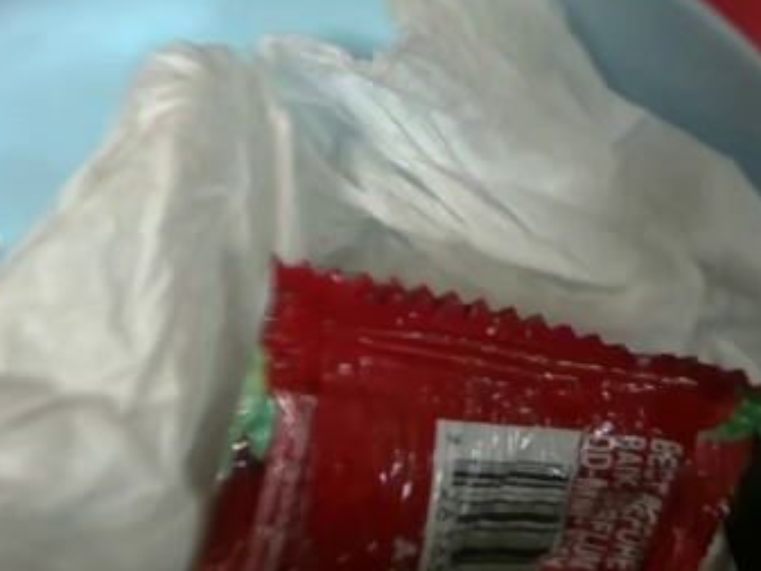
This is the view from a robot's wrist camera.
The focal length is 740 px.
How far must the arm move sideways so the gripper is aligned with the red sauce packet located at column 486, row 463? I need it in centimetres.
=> 1.1 cm to the right
